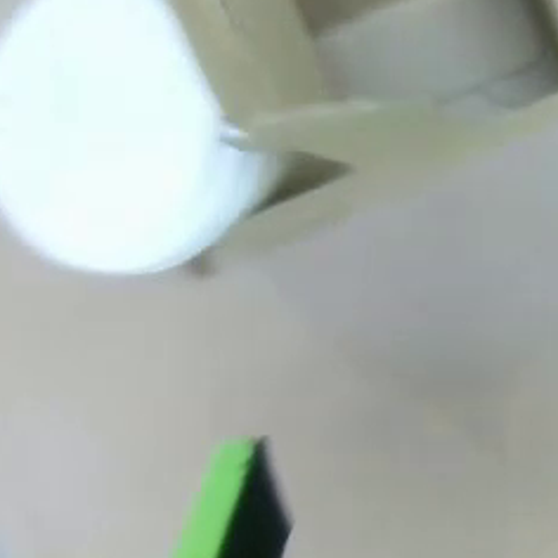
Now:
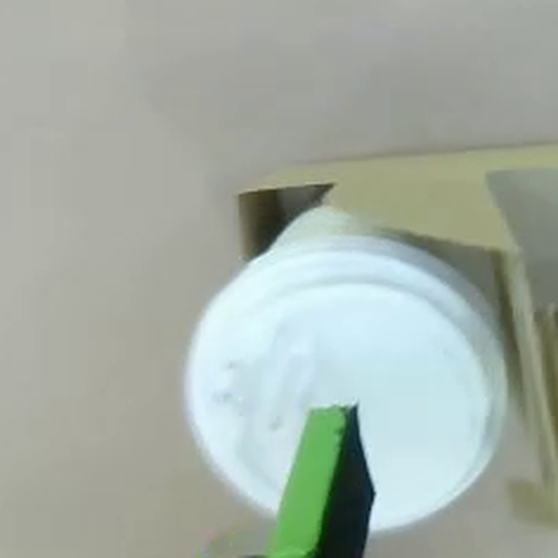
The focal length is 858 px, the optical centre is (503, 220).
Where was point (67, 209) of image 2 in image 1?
out of view
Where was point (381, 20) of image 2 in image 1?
out of view
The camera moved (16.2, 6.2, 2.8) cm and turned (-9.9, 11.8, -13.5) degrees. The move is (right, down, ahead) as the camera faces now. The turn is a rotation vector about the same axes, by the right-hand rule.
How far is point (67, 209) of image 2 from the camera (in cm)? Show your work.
Match in image 1: out of view, so can't triangulate
Estimated depth ~ 37.3 cm
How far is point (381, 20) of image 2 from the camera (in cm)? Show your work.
Match in image 1: out of view, so can't triangulate
Estimated depth ~ 37.7 cm
